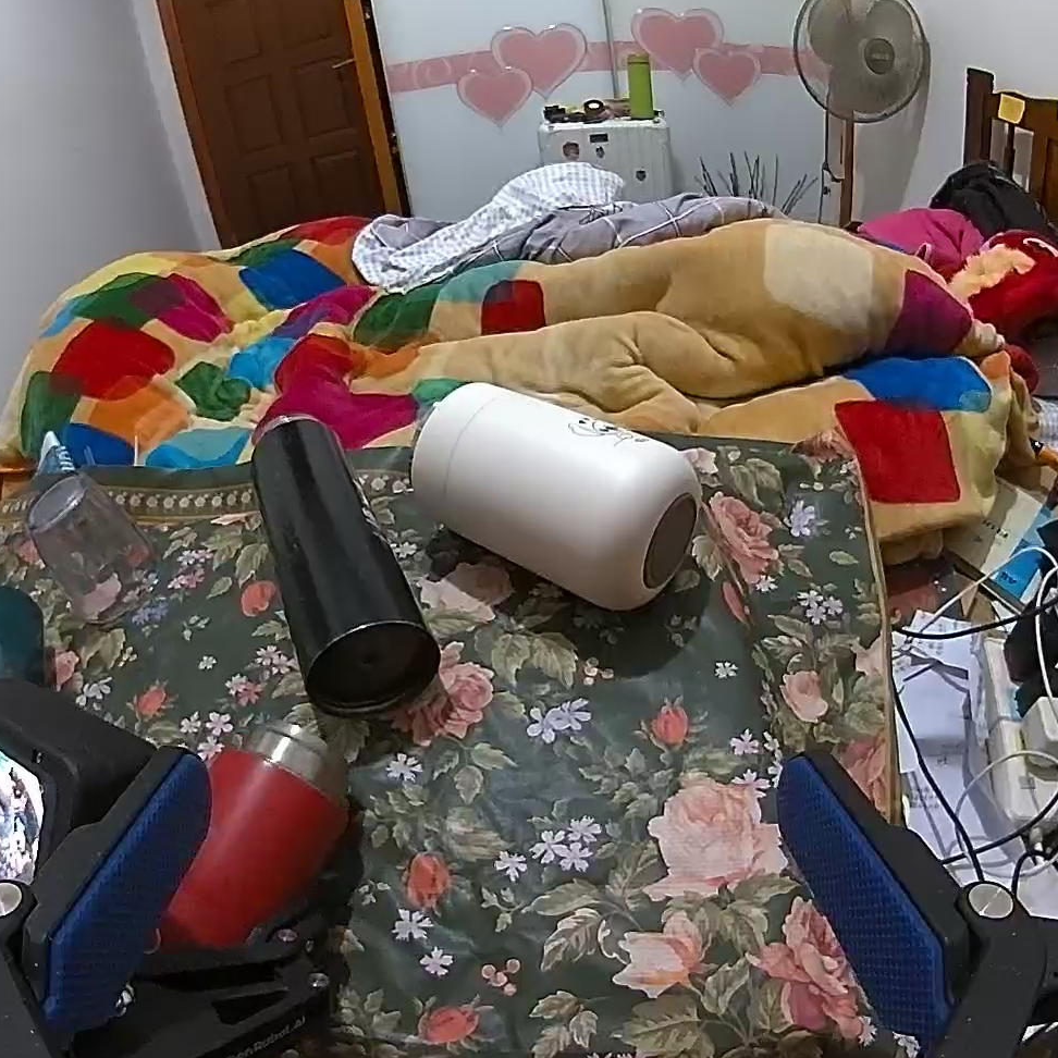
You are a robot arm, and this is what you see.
> Scanning this photo from top to bottom, which do you reach first, the white flask at pixel (x=591, y=504) or the red flask at pixel (x=277, y=824)? Format: JSON
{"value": "the white flask"}
> Swinging the camera right or left: which one points it more at the black tumbler? Format: JSON
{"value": "left"}
> If a horizontal line swept up the image from its bottom edge, which would it touch first, the black tumbler or the red flask at pixel (x=277, y=824)? Format: JSON
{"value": "the red flask"}
> If the red flask at pixel (x=277, y=824) were pushed straight toward the white flask at pixel (x=591, y=504), which way would it move from the camera's view, left or right? Format: JSON
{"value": "right"}
> If I stand where the camera is, which way do I move my hand to go from the black tumbler to the white flask at pixel (x=591, y=504), left or right? Format: JSON
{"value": "right"}
> Drag the red flask at pixel (x=277, y=824) horizontally toward the nearest side edge of the frame. Which of its sides is at the front, right or left? Format: JSON
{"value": "left"}
